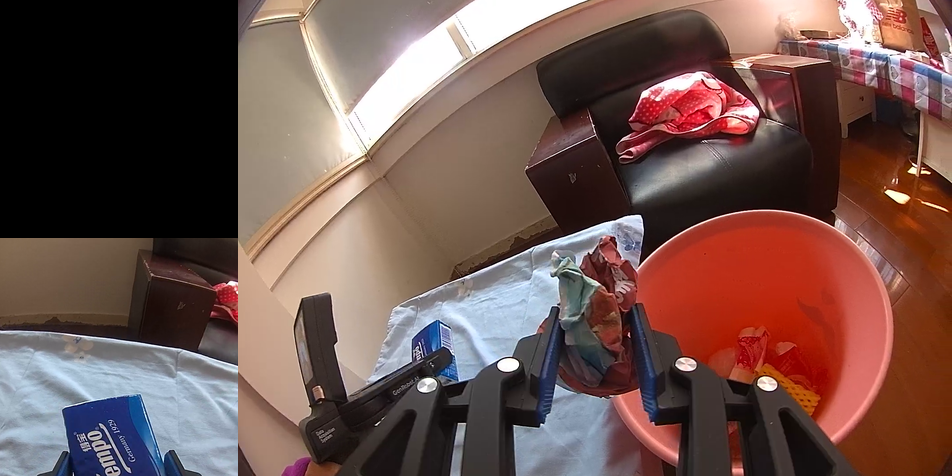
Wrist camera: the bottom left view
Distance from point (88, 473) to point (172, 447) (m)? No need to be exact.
0.12 metres
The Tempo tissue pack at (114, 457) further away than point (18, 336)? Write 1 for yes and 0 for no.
0
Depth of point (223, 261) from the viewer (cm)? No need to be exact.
87 centimetres
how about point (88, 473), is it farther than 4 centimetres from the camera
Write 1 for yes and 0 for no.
1
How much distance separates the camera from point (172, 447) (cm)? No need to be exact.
19 centimetres
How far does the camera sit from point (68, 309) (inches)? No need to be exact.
51 inches
